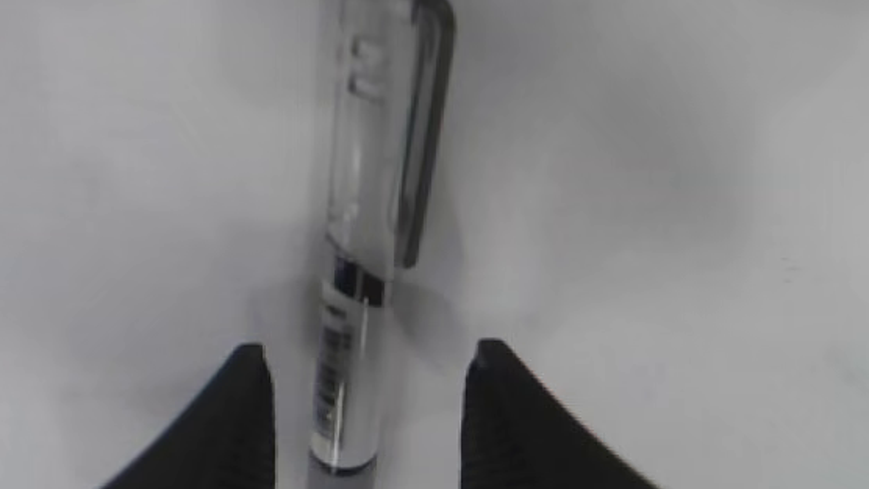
How far are you from the grey pen at <397, 22>? Measure from the fingertips. Roughly is fine. Tell me briefly.
Answer: Estimated at 5 cm.
